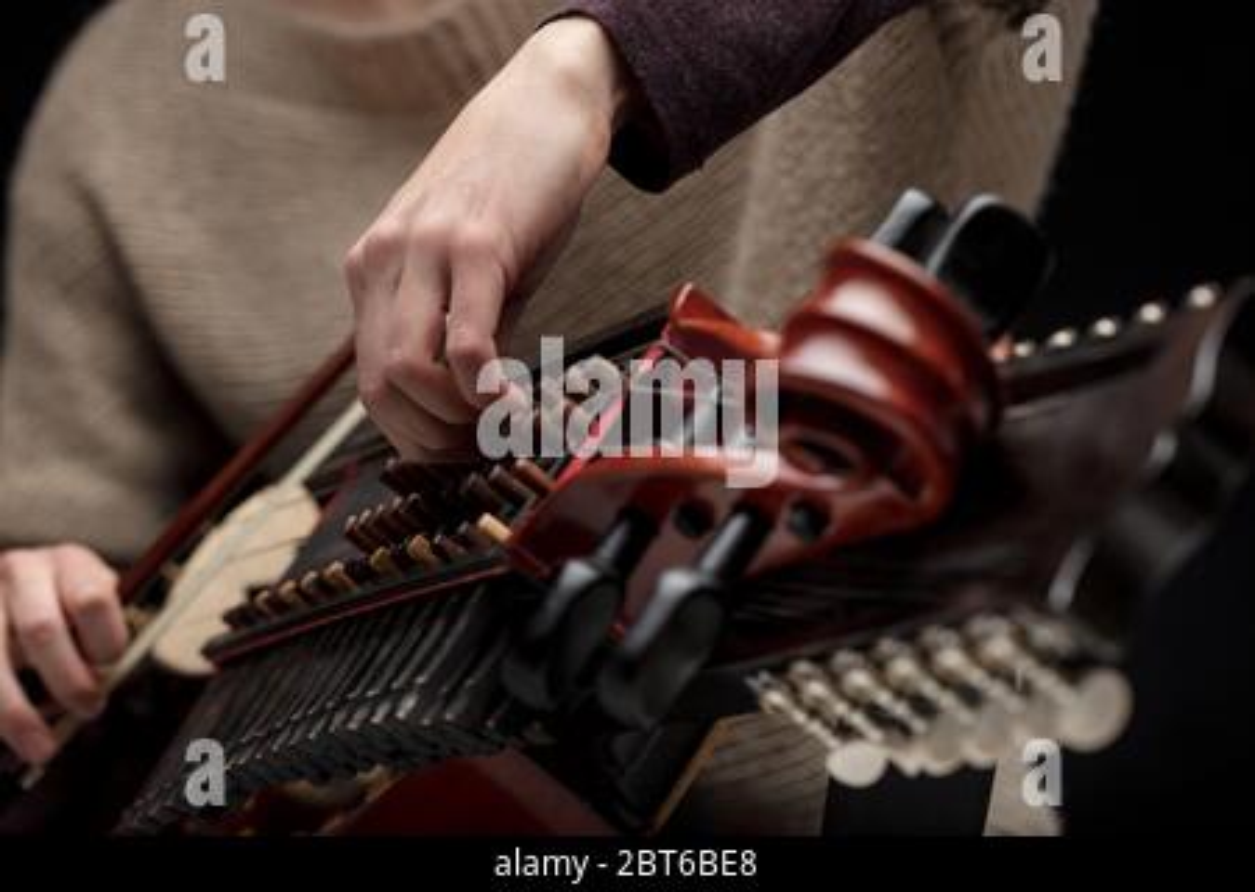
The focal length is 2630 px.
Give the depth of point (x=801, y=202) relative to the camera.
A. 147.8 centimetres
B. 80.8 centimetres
B.

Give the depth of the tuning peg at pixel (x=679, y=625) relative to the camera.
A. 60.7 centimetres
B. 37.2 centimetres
A.

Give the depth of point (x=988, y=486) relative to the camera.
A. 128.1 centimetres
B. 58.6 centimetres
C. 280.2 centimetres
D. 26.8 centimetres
B.

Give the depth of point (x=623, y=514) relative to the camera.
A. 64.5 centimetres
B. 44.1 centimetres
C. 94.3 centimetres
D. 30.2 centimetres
A.

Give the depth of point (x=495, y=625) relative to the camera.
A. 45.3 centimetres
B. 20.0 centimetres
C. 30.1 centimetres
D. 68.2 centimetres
D.

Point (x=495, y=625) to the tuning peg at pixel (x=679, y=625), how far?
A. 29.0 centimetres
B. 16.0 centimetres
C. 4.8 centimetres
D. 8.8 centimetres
D.

